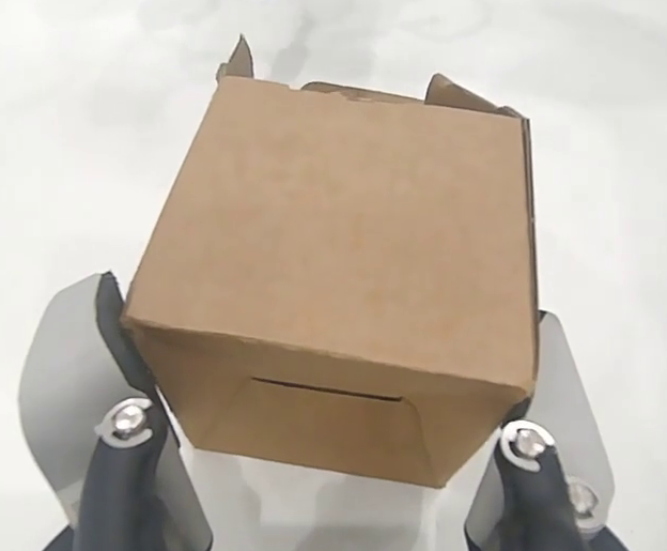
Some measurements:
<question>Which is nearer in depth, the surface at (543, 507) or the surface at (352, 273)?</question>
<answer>The surface at (543, 507)</answer>
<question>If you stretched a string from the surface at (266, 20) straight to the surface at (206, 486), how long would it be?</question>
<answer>Roughly 271 mm</answer>
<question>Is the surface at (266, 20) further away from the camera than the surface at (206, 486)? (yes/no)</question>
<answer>Yes</answer>
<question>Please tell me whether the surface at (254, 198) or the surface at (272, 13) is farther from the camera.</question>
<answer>The surface at (272, 13)</answer>
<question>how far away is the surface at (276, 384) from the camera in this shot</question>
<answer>Roughly 108 mm</answer>
